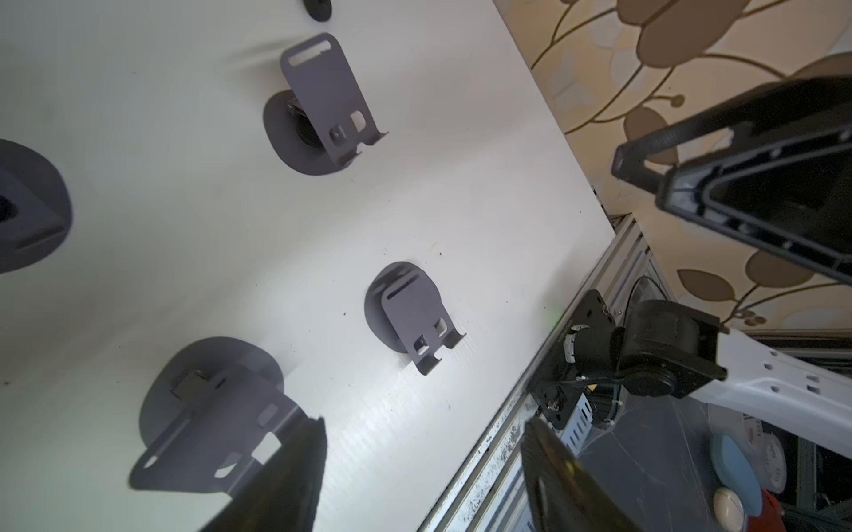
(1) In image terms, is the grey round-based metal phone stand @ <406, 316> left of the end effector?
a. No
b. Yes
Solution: b. Yes
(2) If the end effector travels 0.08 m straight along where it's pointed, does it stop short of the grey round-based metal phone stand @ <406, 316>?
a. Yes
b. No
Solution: a. Yes
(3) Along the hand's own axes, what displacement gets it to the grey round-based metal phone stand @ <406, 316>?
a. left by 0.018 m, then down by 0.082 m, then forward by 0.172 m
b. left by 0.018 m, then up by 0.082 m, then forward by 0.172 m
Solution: a. left by 0.018 m, then down by 0.082 m, then forward by 0.172 m
